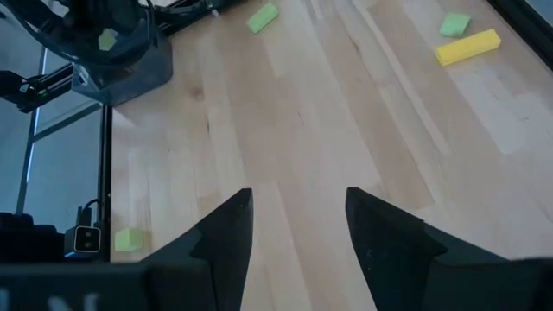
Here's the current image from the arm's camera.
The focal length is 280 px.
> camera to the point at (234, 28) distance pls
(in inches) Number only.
22.8
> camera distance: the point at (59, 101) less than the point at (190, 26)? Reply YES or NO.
NO.
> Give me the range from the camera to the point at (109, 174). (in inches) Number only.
22.2
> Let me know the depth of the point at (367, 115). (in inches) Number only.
16.3
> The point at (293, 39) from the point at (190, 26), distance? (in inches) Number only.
10.6
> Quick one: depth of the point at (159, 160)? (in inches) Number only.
20.7
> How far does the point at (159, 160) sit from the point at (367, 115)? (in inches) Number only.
14.9
